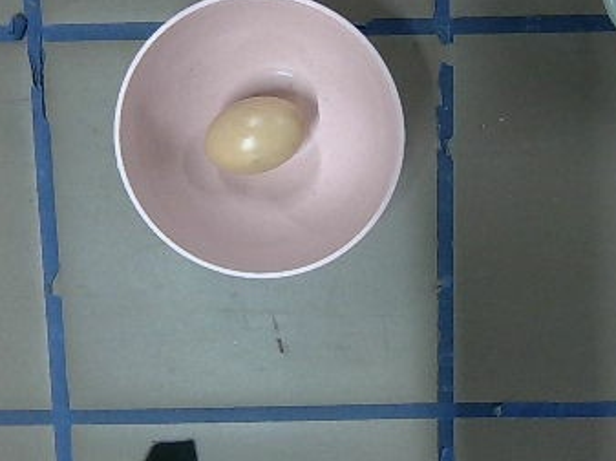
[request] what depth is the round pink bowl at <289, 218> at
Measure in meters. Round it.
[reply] Somewhere near 0.50 m.
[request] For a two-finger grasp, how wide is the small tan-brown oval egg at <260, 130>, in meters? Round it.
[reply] I'd say 0.05 m.
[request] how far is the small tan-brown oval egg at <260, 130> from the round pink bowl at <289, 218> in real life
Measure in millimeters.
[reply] Somewhere around 60 mm.
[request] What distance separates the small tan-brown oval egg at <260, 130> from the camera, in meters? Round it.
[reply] That's 0.47 m.
